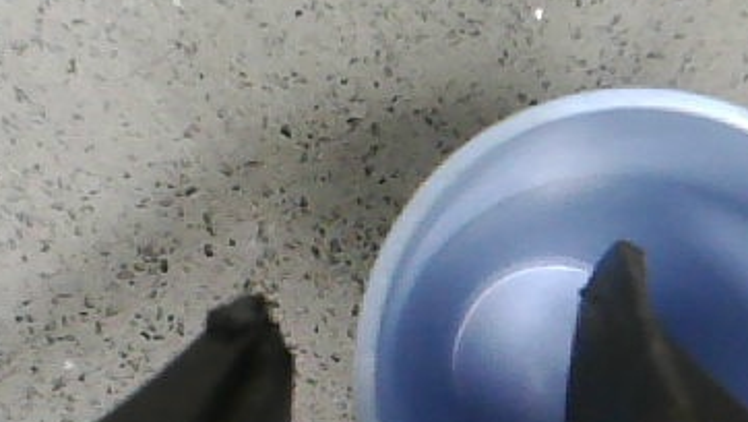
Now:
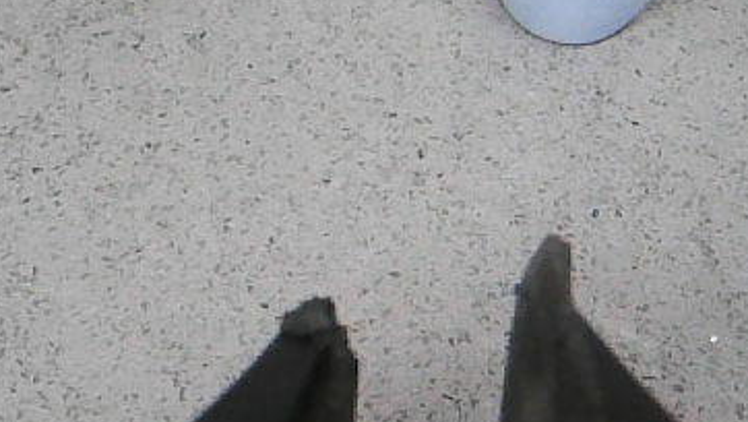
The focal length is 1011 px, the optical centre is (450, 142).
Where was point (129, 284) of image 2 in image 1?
out of view
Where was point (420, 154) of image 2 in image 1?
out of view
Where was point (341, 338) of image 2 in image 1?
on the gripper
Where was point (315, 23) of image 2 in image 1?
out of view
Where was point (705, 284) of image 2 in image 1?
out of view
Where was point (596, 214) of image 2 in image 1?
out of view
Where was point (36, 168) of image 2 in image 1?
out of view
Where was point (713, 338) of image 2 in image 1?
out of view
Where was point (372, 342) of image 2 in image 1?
out of view
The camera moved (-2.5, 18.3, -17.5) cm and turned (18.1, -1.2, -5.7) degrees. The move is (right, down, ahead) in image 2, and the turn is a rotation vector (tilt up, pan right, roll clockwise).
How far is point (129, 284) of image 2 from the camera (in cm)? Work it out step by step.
Same point in image 1: out of view, so can't triangulate
Depth by eye: about 31.8 cm
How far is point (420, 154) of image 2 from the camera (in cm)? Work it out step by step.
Same point in image 1: out of view, so can't triangulate
Depth by eye: about 34.6 cm
